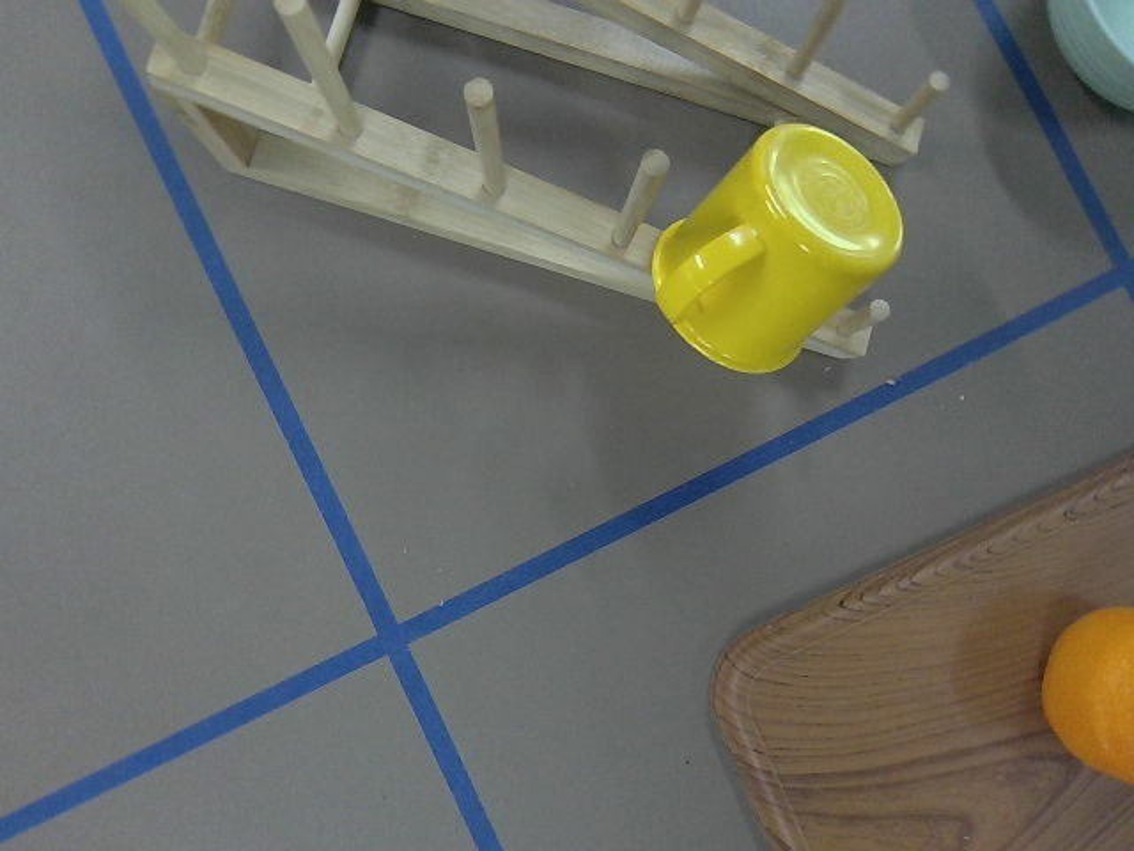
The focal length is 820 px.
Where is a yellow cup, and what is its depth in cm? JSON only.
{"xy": [792, 234], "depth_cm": 27.8}
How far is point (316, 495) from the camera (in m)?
0.374
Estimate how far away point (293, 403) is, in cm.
37.7
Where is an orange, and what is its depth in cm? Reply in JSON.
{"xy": [1088, 678], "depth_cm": 33.7}
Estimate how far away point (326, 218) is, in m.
0.384
